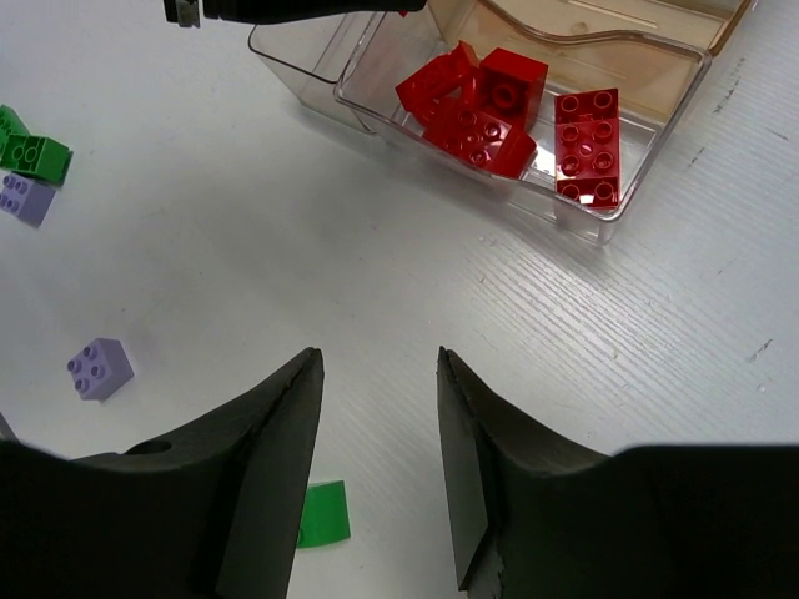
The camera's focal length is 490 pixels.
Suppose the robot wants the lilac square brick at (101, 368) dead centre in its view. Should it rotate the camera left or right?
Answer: left
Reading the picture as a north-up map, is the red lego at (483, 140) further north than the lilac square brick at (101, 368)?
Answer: yes
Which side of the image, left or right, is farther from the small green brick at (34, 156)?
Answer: right
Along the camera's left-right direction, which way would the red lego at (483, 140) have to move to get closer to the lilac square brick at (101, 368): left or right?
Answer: left
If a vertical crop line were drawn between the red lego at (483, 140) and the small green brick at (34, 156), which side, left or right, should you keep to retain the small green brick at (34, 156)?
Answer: left
